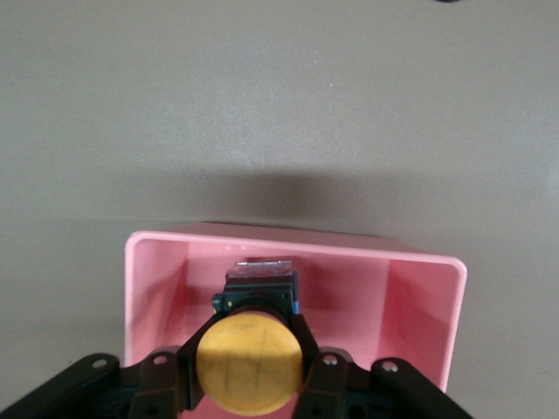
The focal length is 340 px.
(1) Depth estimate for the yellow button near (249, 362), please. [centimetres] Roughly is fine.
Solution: 12 centimetres.
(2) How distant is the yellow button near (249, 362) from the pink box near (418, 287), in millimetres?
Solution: 102 millimetres.
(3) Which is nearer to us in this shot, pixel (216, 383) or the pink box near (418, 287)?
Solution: Pixel (216, 383).
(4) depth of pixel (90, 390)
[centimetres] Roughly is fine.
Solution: 10 centimetres.
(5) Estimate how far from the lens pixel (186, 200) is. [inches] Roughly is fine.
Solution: 8 inches.
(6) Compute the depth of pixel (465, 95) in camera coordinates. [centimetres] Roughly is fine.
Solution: 20 centimetres.
